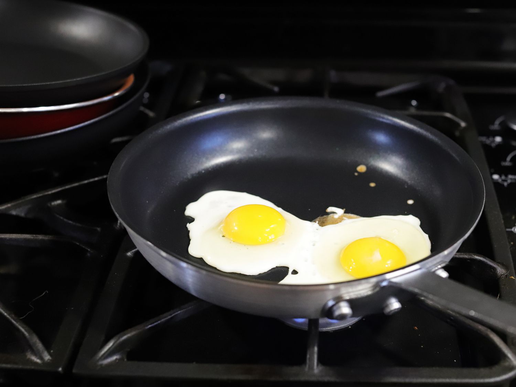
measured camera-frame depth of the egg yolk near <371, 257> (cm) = 50.0
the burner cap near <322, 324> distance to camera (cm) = 49.4
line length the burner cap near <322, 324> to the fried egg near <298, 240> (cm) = 6.9
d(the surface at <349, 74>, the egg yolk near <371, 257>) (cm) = 26.9
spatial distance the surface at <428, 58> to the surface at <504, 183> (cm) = 18.8
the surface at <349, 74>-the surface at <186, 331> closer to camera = surface at <186, 331>
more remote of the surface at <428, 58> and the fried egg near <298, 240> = surface at <428, 58>
